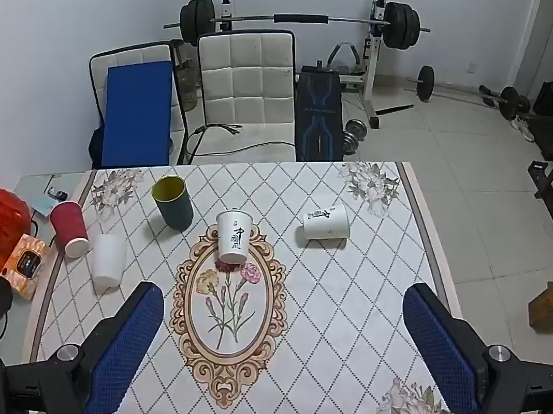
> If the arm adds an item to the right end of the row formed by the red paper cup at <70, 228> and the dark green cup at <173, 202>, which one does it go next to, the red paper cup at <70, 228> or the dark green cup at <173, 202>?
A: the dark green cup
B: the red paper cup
A: the dark green cup
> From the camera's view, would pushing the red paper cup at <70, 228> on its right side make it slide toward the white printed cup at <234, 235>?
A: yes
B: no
B: no
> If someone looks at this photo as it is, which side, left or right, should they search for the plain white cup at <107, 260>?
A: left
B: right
A: left
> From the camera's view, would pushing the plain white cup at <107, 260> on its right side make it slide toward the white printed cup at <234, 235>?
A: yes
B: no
B: no
